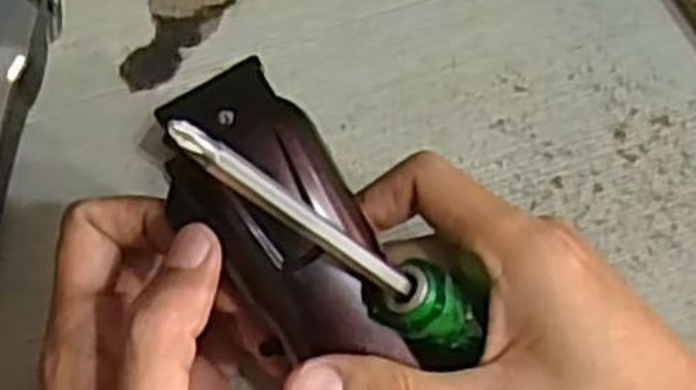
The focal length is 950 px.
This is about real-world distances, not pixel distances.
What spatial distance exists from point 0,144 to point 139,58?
3.19 inches

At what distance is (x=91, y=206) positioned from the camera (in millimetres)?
305

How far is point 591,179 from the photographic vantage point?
39.0 centimetres

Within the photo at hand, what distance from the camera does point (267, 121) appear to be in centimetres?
28.4

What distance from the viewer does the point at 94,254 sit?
299 mm

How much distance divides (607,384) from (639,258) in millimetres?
102

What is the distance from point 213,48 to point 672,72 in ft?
0.671

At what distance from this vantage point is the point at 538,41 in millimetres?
426

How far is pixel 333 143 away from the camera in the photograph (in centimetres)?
40.5

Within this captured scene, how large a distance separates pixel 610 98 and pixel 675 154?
37mm

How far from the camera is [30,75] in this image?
0.406 metres

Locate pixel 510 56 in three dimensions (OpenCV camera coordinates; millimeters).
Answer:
(73, -62, 423)

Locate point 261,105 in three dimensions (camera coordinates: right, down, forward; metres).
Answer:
(-0.027, -0.027, 0.287)

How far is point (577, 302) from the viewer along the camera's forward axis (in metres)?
0.285

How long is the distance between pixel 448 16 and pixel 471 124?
0.198ft

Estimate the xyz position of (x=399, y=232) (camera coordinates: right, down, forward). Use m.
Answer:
(0.018, 0.013, 0.330)

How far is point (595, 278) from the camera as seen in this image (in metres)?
0.292
